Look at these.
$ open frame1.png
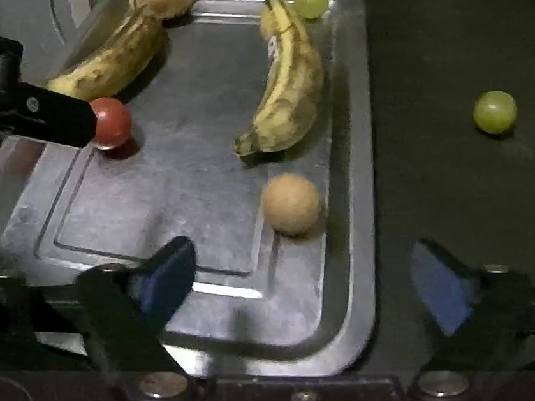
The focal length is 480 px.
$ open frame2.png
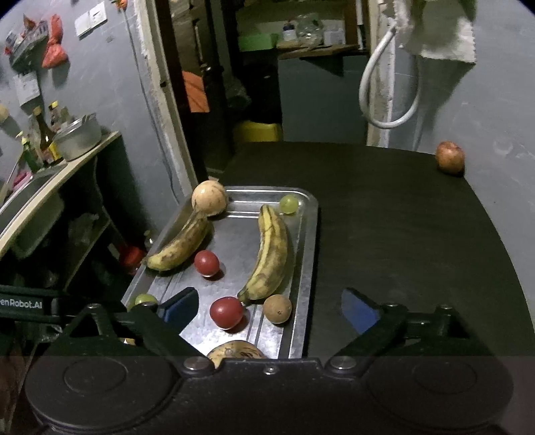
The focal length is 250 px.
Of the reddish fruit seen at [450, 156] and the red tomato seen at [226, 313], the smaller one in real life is the red tomato.
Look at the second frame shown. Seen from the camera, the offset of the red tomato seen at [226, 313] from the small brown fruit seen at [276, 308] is 0.05 m to the left, 0.01 m down and 0.00 m back.
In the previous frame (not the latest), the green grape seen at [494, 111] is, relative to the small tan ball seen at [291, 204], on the right.
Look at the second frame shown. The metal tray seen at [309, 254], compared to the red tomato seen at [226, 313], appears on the right side in the image.
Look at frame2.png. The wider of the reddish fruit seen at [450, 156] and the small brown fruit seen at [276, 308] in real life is the reddish fruit.
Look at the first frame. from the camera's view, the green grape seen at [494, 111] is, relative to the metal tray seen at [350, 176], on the right.
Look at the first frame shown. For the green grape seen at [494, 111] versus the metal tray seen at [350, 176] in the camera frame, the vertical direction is up.
